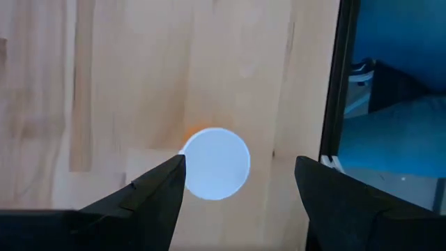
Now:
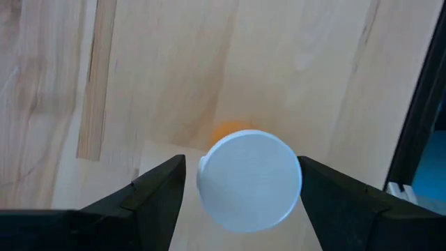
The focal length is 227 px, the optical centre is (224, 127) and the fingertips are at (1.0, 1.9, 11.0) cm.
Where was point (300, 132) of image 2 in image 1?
[250, 125]
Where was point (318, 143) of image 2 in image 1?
[265, 132]
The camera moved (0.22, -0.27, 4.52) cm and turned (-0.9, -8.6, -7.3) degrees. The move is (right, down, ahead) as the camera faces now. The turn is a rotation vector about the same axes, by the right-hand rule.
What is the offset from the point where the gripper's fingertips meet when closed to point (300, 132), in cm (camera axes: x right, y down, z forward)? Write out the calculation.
Same point in image 1: (250, 125)
Lens distortion: small
Corrected for the turn = (250, 125) rotated by (0.9, 8.6, 7.3) degrees = (286, 127)
Parallax in x = 286 - 300 = -14 px
Pixels from centre = 286 - 224 = 62 px
Depth = (focal length * move right - pixels from centre * move ahead) / parallax = (227 * 0.22 - 62 * 4.52) / (-14) = (49.94 - 280.24) / (-14) = -230.3 / (-14) = 16.4 cm
Right of the camera = (x - centre x) * depth / focal length = (300 - 224) * 16.4 / 227 = 5.5 cm
Down from the camera = (y - centre y) * depth / focal length = (132 - 127) * 16.4 / 227 = 0.4 cm
From the fingertips = (right, down, depth) - fingertips = (5.5, 0.4, 16.4) - (1.0, 1.9, 11.0) = (4.5, -1.5, 5.4) cm
Would closing now pinch that exact spot? no
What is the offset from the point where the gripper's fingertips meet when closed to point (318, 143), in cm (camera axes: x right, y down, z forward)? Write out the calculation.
Same point in image 1: (265, 132)
Lens distortion: small
Corrected for the turn = (265, 132) rotated by (0.9, 8.6, 7.3) degrees = (301, 136)
Parallax in x = 301 - 318 = -17 px
Pixels from centre = 301 - 224 = 77 px
Depth = (focal length * move right - pixels from centre * move ahead) / parallax = (227 * 0.22 - 77 * 4.52) / (-17) = (49.94 - 348.04) / (-17) = -298.1 / (-17) = 17.5 cm
Right of the camera = (x - centre x) * depth / focal length = (318 - 224) * 17.5 / 227 = 7.2 cm
Down from the camera = (y - centre y) * depth / focal length = (143 - 127) * 17.5 / 227 = 1.2 cm
From the fingertips = (right, down, depth) - fingertips = (7.2, 1.2, 17.5) - (1.0, 1.9, 11.0) = (6.2, -0.7, 6.5) cm
Would closing now pinch that exact spot? no
